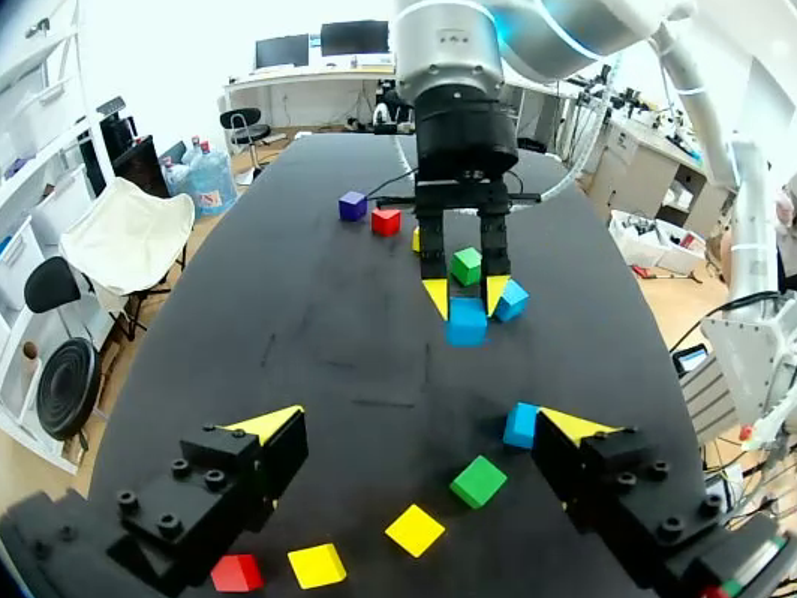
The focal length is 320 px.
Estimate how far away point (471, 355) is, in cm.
31.5
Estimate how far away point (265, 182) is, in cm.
53.4
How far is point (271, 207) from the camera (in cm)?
47.1
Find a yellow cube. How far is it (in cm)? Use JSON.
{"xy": [415, 529], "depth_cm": 17.8}
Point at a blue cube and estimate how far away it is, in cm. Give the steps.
Location: (513, 304)
Opposite edges: (503, 321), (520, 286)
Span in pixels = √((520 - 503)² + (321 - 286)²) = 39 px
True span ≈ 4.4 cm
Depth = focal length · true span / span in pixels = 320 · 4.4 / 39 = 36.1 cm
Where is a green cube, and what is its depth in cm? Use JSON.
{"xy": [480, 481], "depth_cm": 20.5}
